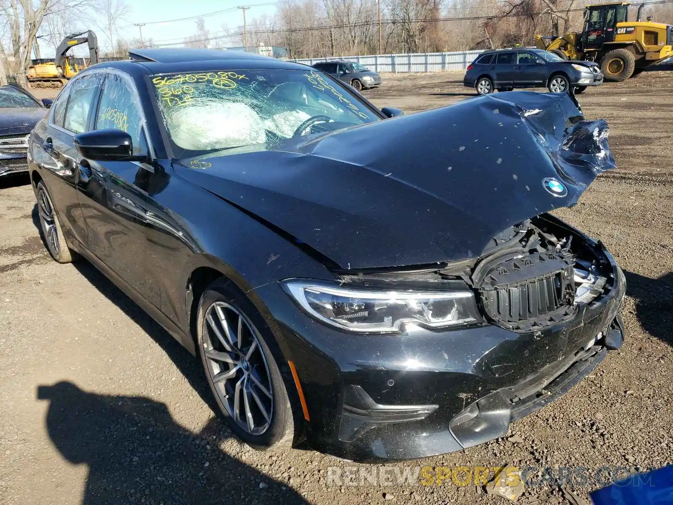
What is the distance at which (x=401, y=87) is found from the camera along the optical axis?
27734 millimetres

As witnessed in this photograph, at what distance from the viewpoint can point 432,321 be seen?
184cm

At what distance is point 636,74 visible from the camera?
23.0 metres

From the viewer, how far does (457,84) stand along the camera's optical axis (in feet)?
87.7

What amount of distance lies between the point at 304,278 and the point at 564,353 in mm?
1099

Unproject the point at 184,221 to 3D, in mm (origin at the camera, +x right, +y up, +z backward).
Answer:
(-704, 141, -2379)

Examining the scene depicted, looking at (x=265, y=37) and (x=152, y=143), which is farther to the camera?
(x=265, y=37)

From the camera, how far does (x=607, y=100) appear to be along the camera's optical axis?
51.6 feet

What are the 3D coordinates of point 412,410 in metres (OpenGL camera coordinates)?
(0.27, -0.56, -1.83)

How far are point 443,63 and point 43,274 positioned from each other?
41773 millimetres

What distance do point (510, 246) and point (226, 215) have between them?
1.23 meters

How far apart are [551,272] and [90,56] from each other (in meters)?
26.9

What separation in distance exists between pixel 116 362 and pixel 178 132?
1.46 meters

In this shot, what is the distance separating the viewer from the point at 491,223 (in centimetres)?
196

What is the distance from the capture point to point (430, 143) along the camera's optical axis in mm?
2480

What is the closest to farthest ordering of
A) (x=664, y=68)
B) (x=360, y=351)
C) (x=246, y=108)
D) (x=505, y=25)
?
(x=360, y=351) → (x=246, y=108) → (x=664, y=68) → (x=505, y=25)

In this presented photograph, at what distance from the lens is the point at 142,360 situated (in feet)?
10.4

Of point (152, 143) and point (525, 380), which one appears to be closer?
point (525, 380)

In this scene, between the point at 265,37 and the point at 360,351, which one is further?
the point at 265,37

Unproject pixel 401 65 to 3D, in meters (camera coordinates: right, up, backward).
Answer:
(5.54, 15.97, -43.91)

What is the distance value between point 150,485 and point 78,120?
9.46ft

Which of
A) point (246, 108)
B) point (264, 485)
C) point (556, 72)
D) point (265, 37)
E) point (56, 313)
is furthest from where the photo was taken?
point (265, 37)

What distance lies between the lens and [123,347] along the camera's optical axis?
3.33 meters
